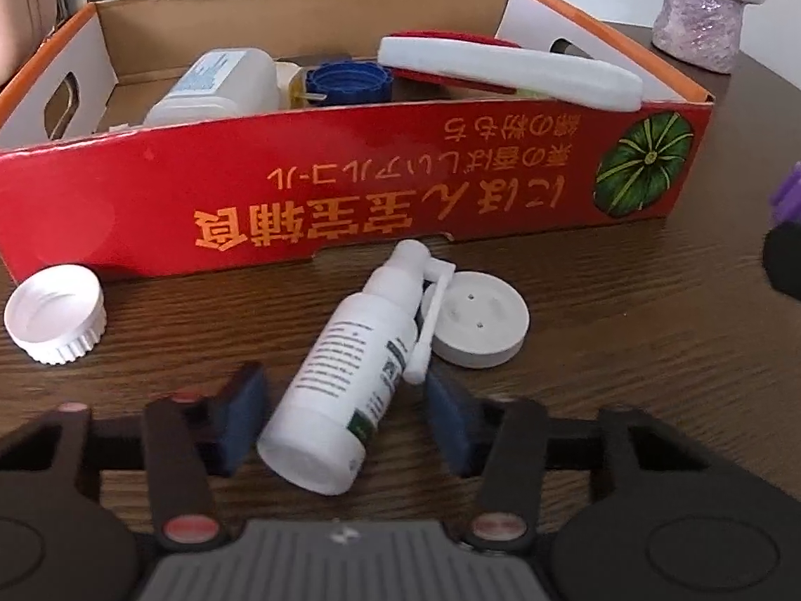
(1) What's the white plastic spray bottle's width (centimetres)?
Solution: 2.7
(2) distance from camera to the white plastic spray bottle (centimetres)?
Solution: 12.7
